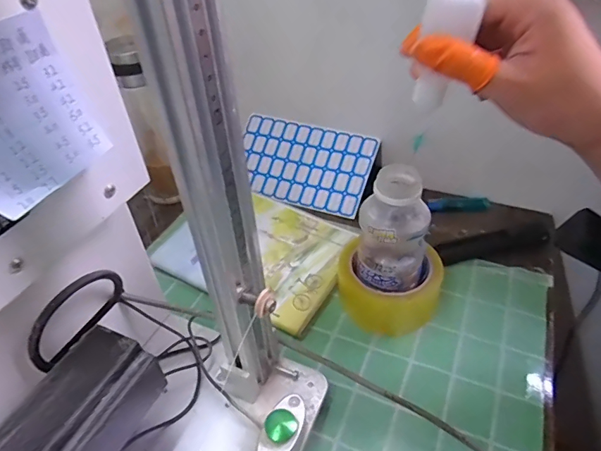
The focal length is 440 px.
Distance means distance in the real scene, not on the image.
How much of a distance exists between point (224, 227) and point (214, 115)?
6.7 cm

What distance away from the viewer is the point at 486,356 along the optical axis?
411 mm

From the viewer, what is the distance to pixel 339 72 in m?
0.571

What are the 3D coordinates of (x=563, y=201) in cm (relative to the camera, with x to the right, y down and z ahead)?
(31.8, -3.0, 52.9)

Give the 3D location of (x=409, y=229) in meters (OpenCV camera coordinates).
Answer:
(0.094, 0.003, 0.376)

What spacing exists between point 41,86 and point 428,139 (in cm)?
45.3

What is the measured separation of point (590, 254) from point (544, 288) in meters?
0.142

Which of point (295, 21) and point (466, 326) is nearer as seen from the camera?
point (466, 326)

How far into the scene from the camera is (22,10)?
20.2 cm

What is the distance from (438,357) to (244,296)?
22.3 cm

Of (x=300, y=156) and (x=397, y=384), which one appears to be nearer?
(x=397, y=384)

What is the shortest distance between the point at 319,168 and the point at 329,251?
15.3 cm

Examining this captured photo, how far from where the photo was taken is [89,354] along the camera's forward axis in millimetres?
285

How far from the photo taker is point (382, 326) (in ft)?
1.406

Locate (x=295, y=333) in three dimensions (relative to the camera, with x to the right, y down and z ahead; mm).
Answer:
(-5, 106, 428)

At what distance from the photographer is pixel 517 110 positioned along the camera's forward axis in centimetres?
27.8

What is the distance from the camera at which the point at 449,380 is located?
15.51 inches

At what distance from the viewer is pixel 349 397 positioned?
38.6 cm

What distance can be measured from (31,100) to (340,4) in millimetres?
398

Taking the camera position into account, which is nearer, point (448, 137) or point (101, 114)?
point (101, 114)

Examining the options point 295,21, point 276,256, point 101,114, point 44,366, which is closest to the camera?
point 101,114

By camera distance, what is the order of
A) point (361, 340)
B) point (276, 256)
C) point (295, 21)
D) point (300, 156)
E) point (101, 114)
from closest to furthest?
1. point (101, 114)
2. point (361, 340)
3. point (276, 256)
4. point (295, 21)
5. point (300, 156)

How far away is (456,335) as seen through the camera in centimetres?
43.0
